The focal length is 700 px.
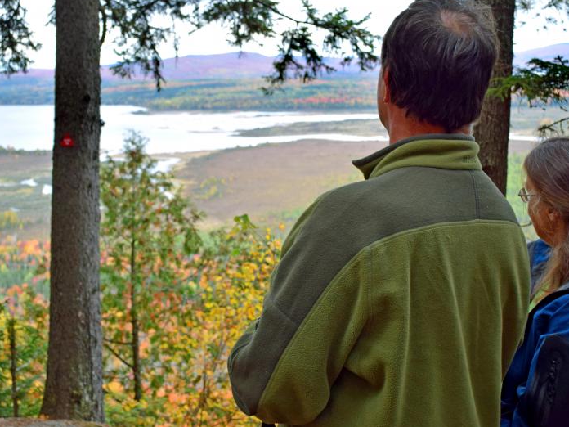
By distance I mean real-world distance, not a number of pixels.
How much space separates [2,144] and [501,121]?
22.4 m

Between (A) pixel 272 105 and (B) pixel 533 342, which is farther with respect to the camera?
(A) pixel 272 105

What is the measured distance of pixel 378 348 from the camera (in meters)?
1.22

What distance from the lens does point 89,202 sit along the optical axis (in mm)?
5529

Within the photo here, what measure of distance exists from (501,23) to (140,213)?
20.3 feet

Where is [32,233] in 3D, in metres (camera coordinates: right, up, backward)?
(-6.34, -0.50, -17.36)

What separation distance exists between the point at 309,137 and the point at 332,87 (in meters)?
14.7

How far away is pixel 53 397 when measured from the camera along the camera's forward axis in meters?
5.65

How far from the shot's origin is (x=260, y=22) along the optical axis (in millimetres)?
6476

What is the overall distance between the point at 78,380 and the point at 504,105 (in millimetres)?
3886

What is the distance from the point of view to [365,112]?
21619 millimetres

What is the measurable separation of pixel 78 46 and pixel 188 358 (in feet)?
14.3

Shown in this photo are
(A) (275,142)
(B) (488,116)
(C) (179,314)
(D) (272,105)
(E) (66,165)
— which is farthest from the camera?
(A) (275,142)

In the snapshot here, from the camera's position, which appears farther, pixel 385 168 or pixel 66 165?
pixel 66 165

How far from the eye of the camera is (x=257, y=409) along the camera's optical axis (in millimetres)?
1279

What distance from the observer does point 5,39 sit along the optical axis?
6.96 m

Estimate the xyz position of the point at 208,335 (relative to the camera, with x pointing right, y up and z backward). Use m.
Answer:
(-0.93, -1.50, -8.54)

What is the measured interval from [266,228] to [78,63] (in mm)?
3994

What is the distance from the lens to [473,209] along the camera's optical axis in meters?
1.32

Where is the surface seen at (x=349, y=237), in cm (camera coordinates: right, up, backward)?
(11, -4, -122)

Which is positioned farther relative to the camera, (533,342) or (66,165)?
(66,165)

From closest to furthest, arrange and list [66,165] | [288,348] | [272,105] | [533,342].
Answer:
[288,348] < [533,342] < [66,165] < [272,105]

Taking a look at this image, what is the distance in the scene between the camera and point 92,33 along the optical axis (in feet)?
18.1
